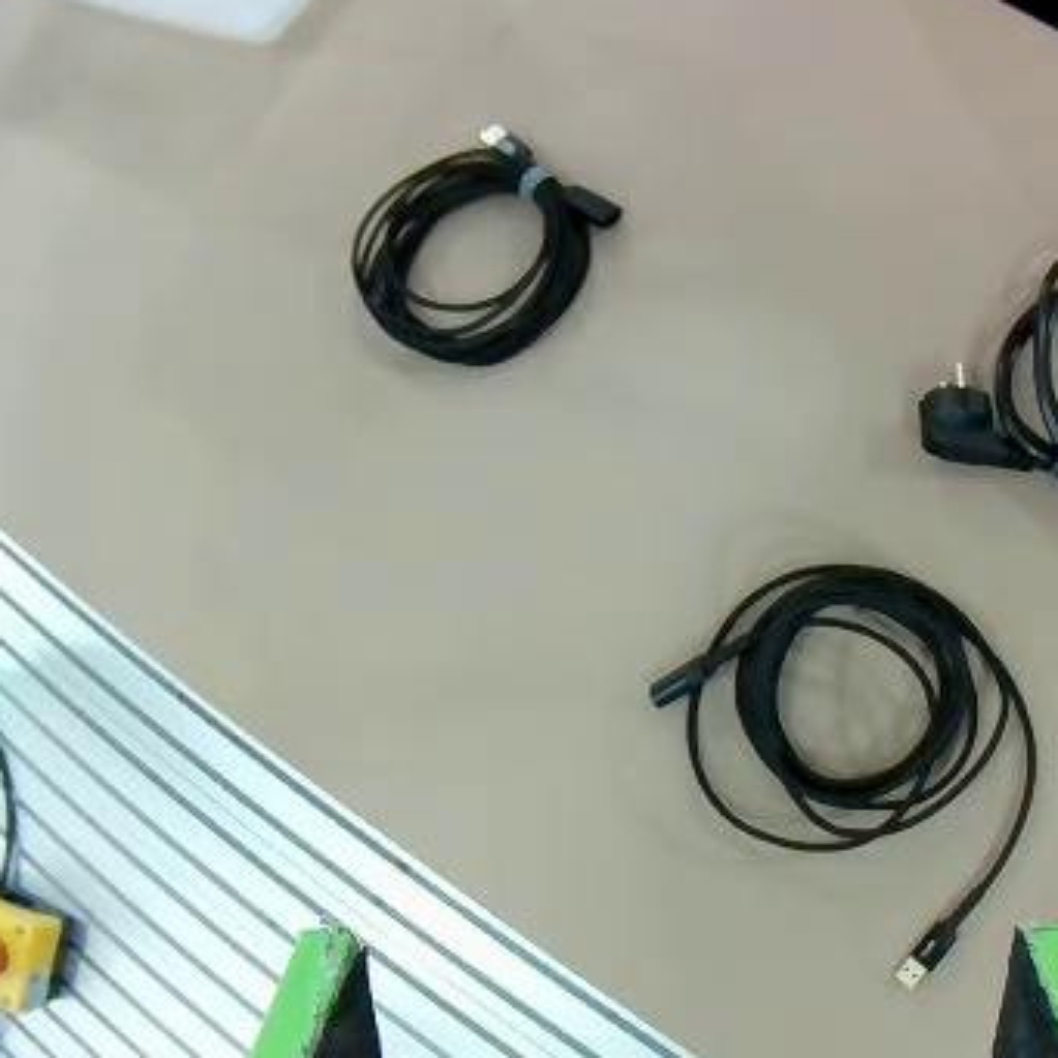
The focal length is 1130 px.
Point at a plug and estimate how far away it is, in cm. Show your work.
Position in the image: (957, 414)
Opposite edges: (932, 389), (988, 467)
Span in the image = sqrt((988 - 932)^2 + (467 - 389)^2) = 96 px
Real span: about 4.7 cm
Depth = focal length * real span / span in the image = 1130 * 4.7 / 96 = 55.3 cm
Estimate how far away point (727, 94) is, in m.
0.583
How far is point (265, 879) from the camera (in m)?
0.737
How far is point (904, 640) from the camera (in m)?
0.547
